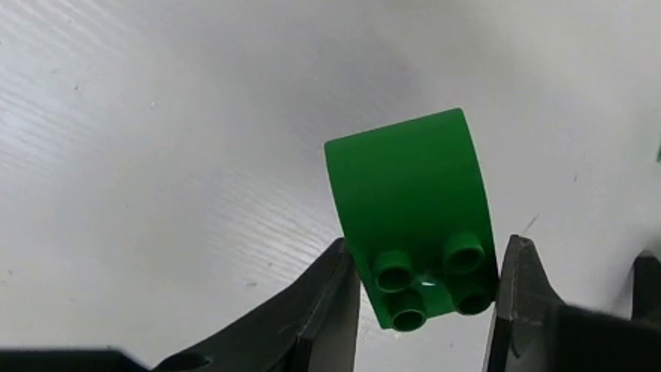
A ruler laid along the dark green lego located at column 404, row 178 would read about 5 centimeters.
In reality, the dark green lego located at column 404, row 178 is 3 centimeters wide.
